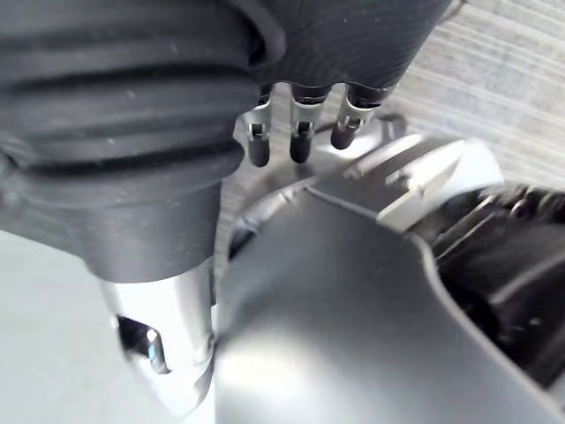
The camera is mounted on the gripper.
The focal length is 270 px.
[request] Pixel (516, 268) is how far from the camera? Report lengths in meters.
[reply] Roughly 0.145m from the viewpoint.
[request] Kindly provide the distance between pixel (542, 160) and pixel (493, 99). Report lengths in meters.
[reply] Just about 0.154m.
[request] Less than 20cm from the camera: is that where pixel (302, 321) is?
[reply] Yes.
